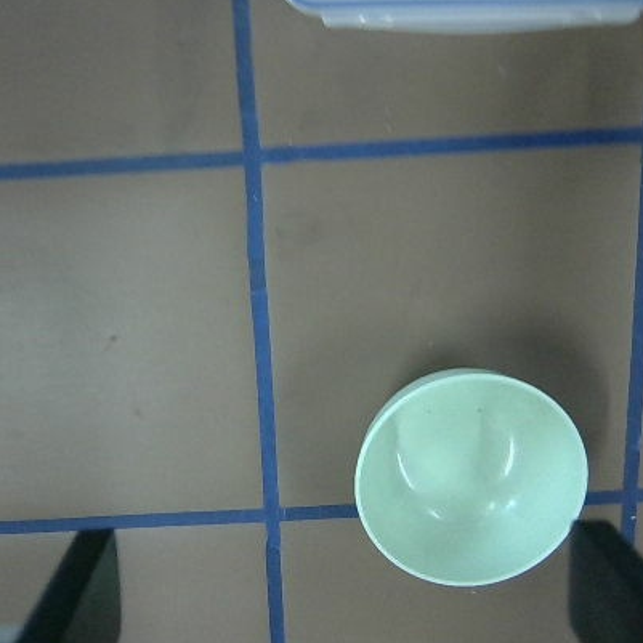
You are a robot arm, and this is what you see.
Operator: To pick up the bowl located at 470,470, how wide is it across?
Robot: 12.9 cm or so.
